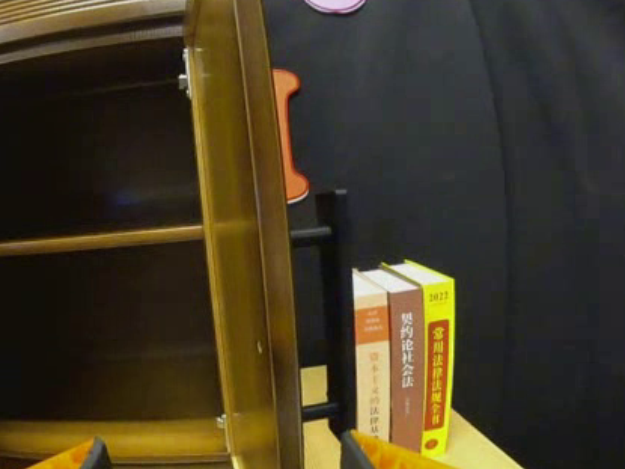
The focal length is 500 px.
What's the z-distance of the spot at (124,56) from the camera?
50.7 centimeters.
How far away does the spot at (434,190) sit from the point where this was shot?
107.9 centimeters.
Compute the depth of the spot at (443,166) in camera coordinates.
107.7 centimeters.
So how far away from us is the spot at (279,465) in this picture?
19.1 centimeters.
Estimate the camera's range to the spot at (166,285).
85.3 centimeters.
